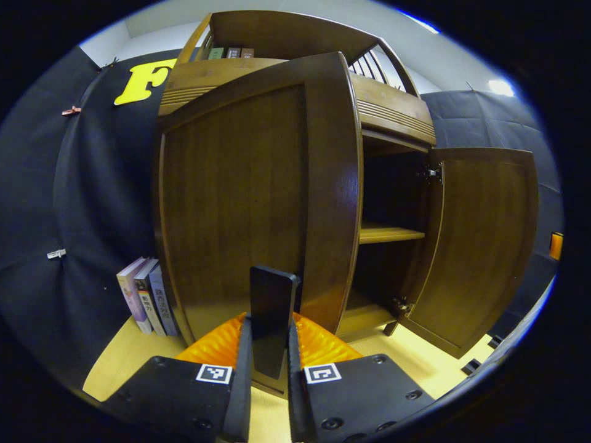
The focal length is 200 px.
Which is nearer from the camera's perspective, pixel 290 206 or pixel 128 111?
pixel 290 206

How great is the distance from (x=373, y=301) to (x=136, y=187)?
0.989 metres

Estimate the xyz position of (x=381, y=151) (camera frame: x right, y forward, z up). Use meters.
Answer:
(0.243, 0.478, 0.216)

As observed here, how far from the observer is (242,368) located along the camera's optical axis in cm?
6.3

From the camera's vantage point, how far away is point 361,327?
0.446 meters

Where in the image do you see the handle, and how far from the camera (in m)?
(271, 320), 0.106 m

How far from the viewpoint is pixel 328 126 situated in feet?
0.387

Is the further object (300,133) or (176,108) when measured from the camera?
(176,108)

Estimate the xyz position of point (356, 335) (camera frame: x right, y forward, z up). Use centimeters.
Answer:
(20.9, 50.4, -40.1)

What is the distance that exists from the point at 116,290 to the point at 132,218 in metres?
0.431

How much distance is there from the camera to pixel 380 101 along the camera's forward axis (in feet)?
1.005

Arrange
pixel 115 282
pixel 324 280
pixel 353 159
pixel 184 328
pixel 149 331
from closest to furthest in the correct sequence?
pixel 353 159 < pixel 324 280 < pixel 184 328 < pixel 149 331 < pixel 115 282

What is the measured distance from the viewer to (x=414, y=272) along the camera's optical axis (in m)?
0.430

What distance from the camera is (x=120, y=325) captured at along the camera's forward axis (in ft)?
1.909

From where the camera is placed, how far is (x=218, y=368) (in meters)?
0.058

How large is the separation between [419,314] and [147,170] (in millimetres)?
1044

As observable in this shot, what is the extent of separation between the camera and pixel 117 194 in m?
0.536

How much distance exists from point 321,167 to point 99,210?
0.896 meters
